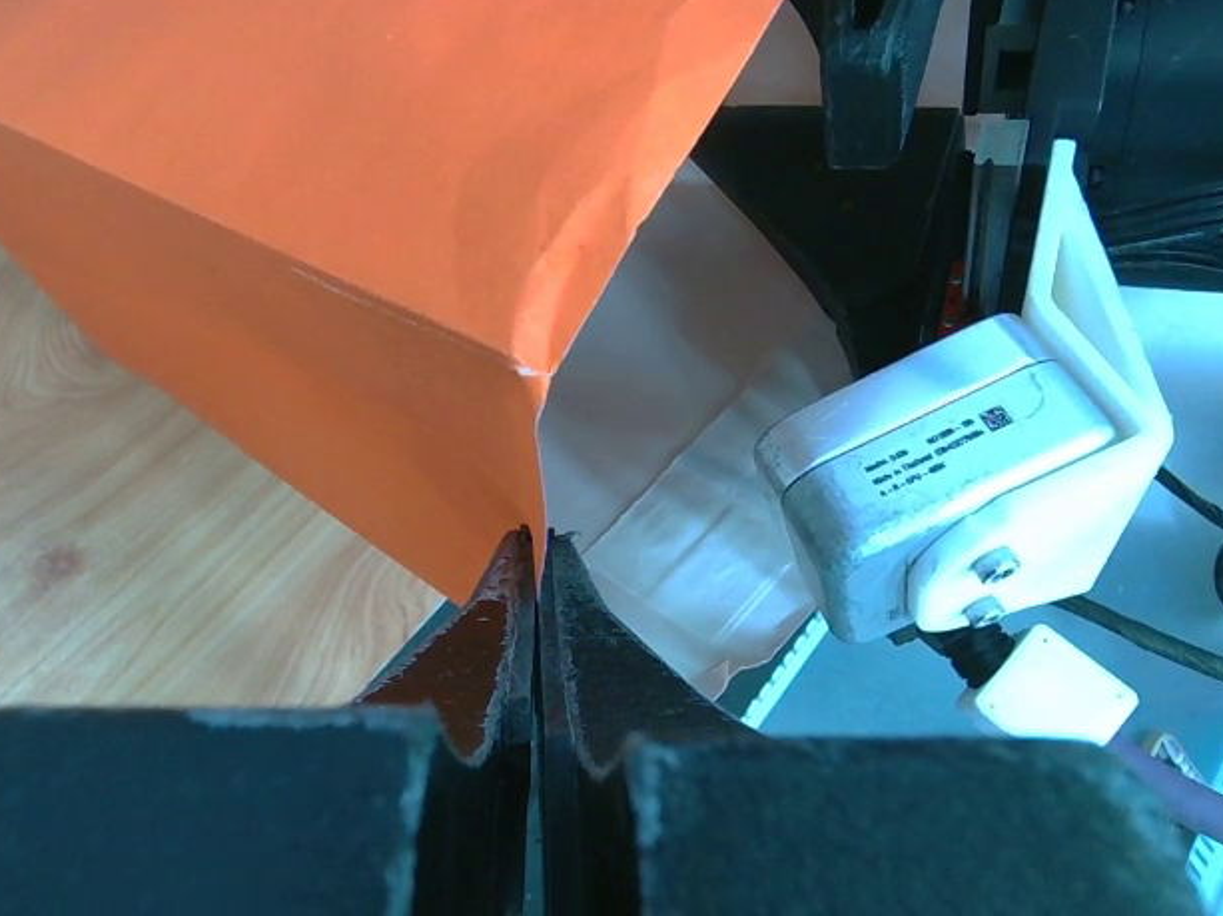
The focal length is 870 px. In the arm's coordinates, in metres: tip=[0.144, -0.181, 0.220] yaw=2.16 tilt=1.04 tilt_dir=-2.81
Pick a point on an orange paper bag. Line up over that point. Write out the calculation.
Orange paper bag: pixel (316, 166)
Going straight down, the gripper lands at: (324, 533)
Gap right in the picture ≈ -0.042 m
Gap up in the picture ≈ 0.056 m
Picture right, in the arm's axes = (cos(yaw), sin(yaw)) = (cos(2.16), sin(2.16)) = (-0.556, 0.831)
Picture up, in the arm's axes = (-sin(yaw), cos(yaw)) = (-0.831, -0.556)
Move = gap right * picture right + gap up * picture up = -0.042 * (-0.556, 0.831) + 0.056 * (-0.831, -0.556) = (-0.023, -0.066) m
New position = tip + move = (0.144, -0.181) + (-0.023, -0.066) = (0.121, -0.247) m
Distance to move = sqrt((-0.023)^2 + (-0.066)^2) = 0.070 m
Lined up before moving (within 0.02 m)? 0.070 >= 0.02, so no
